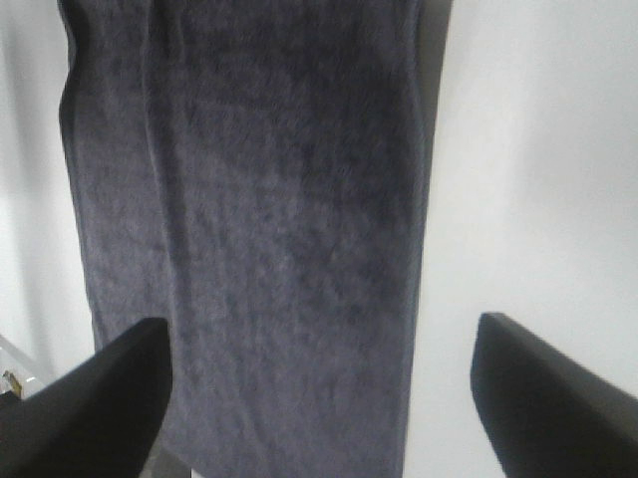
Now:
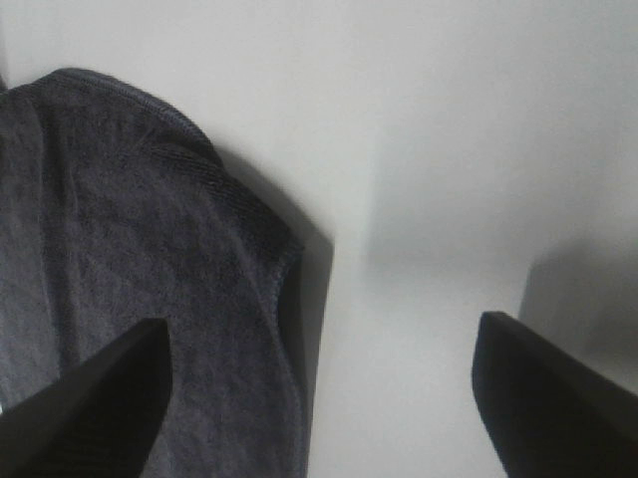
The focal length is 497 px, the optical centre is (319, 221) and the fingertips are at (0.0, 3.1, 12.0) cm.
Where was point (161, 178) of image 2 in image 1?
out of view
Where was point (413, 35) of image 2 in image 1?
out of view
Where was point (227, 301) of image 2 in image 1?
[347, 80]
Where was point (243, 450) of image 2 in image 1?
[365, 216]
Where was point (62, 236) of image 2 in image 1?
[167, 91]
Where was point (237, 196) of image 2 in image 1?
out of view
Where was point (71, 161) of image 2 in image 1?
[180, 6]
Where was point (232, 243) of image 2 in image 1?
[357, 13]
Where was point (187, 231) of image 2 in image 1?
[305, 26]
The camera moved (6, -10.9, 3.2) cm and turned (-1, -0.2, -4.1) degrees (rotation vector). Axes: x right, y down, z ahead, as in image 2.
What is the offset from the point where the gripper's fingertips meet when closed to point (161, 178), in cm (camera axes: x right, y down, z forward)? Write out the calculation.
In image 1: out of view, so can't triangulate
Depth: about 22.1 cm
Right of the camera = (x - centre x) * depth / focal length = (161 - 319) * 22.1 / 497 = -7.0 cm
Down from the camera = (y - centre y) * depth / focal length = (178 - 221) * 22.1 / 497 = -1.9 cm
Offset = (right, down, depth) - fingertips = (-7.0, -1.9, 22.1) - (0.0, 3.1, 12.0) = (-7.0, -5.0, 10.1) cm
If I closed now, would that point be between the fingertips? no
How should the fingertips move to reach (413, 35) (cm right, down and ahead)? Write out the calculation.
In image 1: out of view, so can't triangulate
Depth: about 14.5 cm
Right of the camera = (x - centre x) * depth / focal length = (413 - 319) * 14.5 / 497 = 2.7 cm
Down from the camera = (y - centre y) * depth / focal length = (35 - 221) * 14.5 / 497 = -5.4 cm
Offset = (right, down, depth) - fingertips = (2.7, -5.4, 14.5) - (0.0, 3.1, 12.0) = (2.7, -8.5, 2.5) cm
If I closed now, would that point be between the fingertips? no
